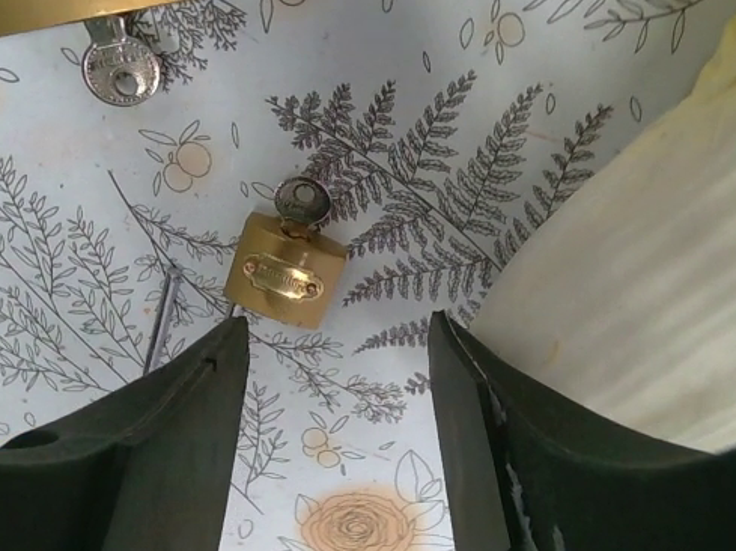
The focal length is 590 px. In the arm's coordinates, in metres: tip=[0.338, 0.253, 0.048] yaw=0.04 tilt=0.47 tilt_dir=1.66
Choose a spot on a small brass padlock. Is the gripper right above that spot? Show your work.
Small brass padlock: pixel (288, 268)
Going straight down, the gripper lands at: (341, 288)
Gap right in the image ≈ -0.015 m
Gap up in the image ≈ 0.009 m
Image right, in the arm's axes = (cos(yaw), sin(yaw)) = (cos(0.04), sin(0.04)) = (0.999, 0.040)
Image up, in the arm's axes = (-sin(yaw), cos(yaw)) = (-0.040, 0.999)
Move = gap right × image right + gap up × image up = -0.015 × (0.999, 0.040) + 0.009 × (-0.040, 0.999) = (-0.015, 0.008) m
Target = tip + move = (0.338, 0.253) + (-0.015, 0.008) = (0.323, 0.261) m
Length of the move = √((-0.015)² + 0.008²) = 0.017 m
Lined up (within 0.02 m)? 0.017 < 0.02, so yes
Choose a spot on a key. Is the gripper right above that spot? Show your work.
Key: pixel (121, 66)
Going straight down, the gripper lands at: (341, 288)
Gap right in the image ≈ -0.055 m
Gap up in the image ≈ 0.062 m
Image right, in the arm's axes = (cos(yaw), sin(yaw)) = (cos(0.04), sin(0.04)) = (0.999, 0.040)
Image up, in the arm's axes = (-sin(yaw), cos(yaw)) = (-0.040, 0.999)
Move = gap right × image right + gap up × image up = -0.055 × (0.999, 0.040) + 0.062 × (-0.040, 0.999) = (-0.057, 0.060) m
Target = tip + move = (0.338, 0.253) + (-0.057, 0.060) = (0.281, 0.313) m
Length of the move = √((-0.057)² + 0.060²) = 0.083 m
Lined up (within 0.02 m)? 0.083 ≥ 0.02, so no
